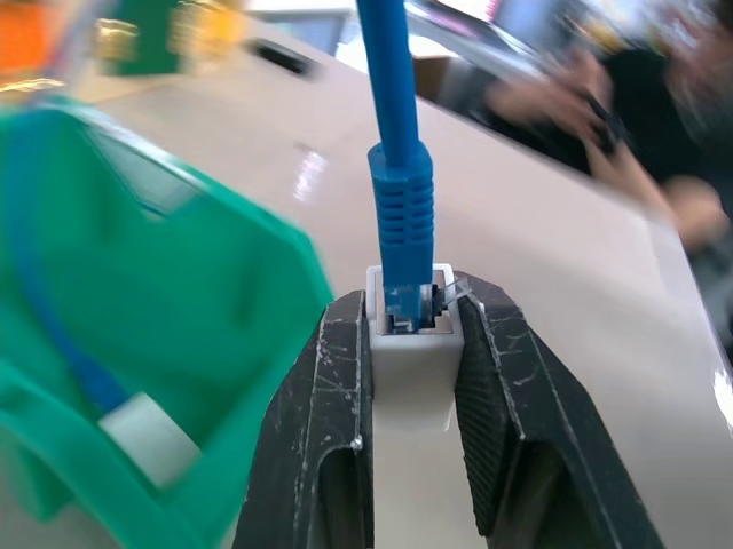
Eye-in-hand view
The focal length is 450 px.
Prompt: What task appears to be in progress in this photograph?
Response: The gripper appears to be handling a white connector piece that is joined to a blue cable.

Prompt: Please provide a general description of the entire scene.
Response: A black gripper holds a white connector piece with a blue cable plugged into it, above a pale, glossy table. To the left is a green bin containing another white piece on a blue cable. The background is blurred and shows colourful objects at the upper left and a person at the upper right.

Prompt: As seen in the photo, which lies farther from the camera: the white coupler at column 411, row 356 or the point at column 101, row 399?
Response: The point at column 101, row 399

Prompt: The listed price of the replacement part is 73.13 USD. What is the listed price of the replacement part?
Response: 73.13 USD

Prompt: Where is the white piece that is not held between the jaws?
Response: Inside the green bin.

